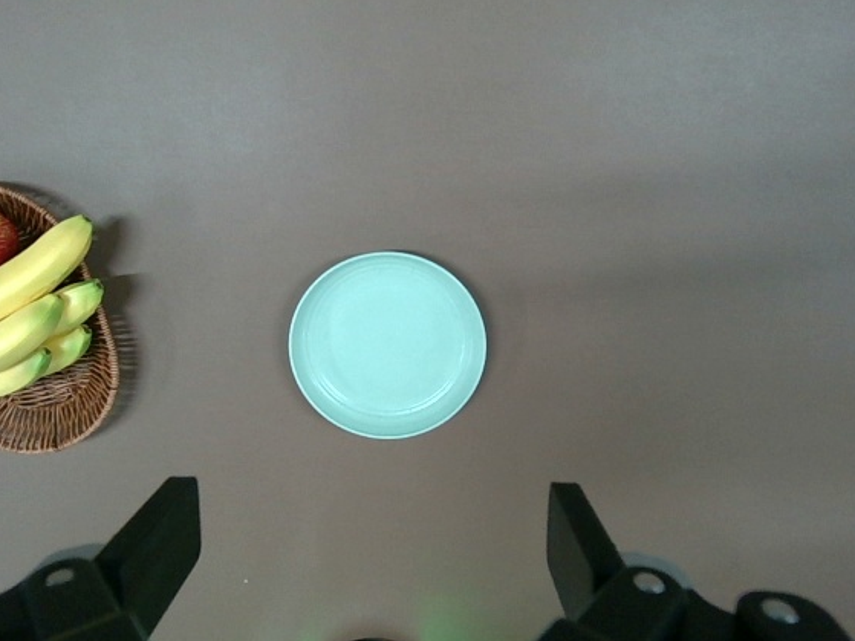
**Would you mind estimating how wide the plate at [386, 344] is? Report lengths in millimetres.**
202mm

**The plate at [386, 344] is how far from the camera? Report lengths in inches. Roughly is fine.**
24in

